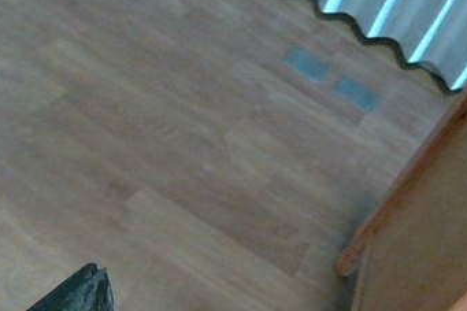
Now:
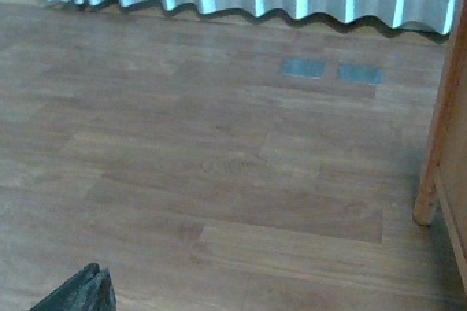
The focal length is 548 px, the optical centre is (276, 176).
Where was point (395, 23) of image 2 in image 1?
[412, 58]
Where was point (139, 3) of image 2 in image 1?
out of view
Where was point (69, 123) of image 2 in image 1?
[55, 25]
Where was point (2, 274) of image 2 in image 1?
out of view
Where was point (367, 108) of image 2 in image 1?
[346, 134]
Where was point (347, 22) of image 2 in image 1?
[368, 36]
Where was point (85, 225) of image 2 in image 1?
[23, 141]
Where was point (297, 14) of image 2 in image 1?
[326, 7]
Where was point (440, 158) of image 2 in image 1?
[380, 226]
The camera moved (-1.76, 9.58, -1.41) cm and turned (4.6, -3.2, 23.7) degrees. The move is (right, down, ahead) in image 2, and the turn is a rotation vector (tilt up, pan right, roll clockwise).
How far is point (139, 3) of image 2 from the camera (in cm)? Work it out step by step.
Match in image 1: out of view, so can't triangulate
Depth ≈ 204.0 cm
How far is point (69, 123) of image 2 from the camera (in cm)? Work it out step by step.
Match in image 1: (55, 25)
Lens distortion: small
With the camera's turn undone = (55, 25) rotated by (-4.6, 3.2, -23.7) degrees = (60, 164)
Shift in y = 164 - 123 = 41 px
Pixels from centre = 164 - 176 = -12 px
Depth = (focal length * move down - pixels from centre * move ahead) / shift = (548 * 9.58 - (-12) * (-1.41)) / 41 = (5249.84 - 16.92) / 41 = 5232.92 / 41 = 127.6 cm
